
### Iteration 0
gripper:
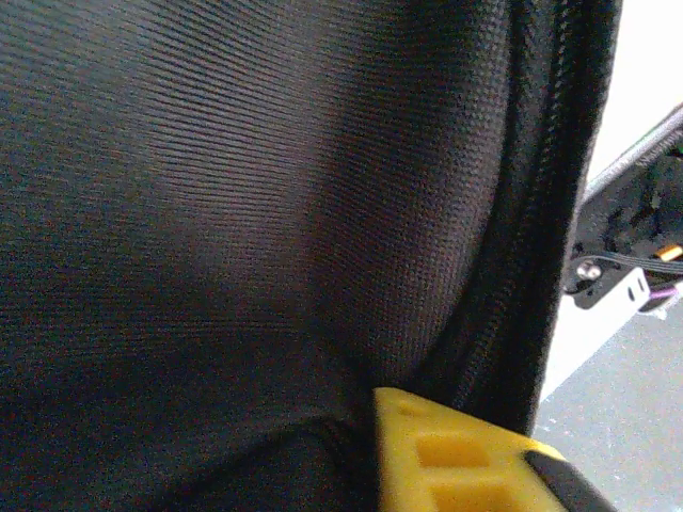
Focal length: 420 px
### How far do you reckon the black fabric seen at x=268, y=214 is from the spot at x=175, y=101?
0.033 meters.

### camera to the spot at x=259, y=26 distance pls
0.093 meters.


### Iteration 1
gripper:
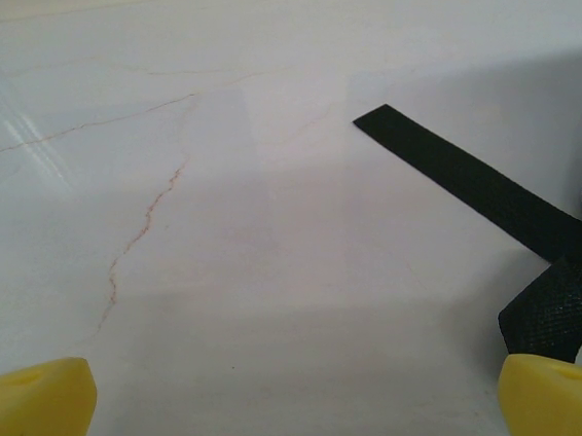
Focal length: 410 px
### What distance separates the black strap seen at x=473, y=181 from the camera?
0.196 meters.

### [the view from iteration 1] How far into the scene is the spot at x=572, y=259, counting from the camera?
0.164 meters.

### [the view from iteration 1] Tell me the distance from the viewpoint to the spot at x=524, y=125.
0.216 meters.

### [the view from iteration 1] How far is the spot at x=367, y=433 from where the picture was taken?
0.134 meters.

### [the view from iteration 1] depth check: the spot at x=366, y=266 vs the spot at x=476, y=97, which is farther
The spot at x=476, y=97.

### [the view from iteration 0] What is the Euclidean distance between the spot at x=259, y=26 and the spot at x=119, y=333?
0.076 meters.

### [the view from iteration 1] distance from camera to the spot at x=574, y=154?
0.200 meters.

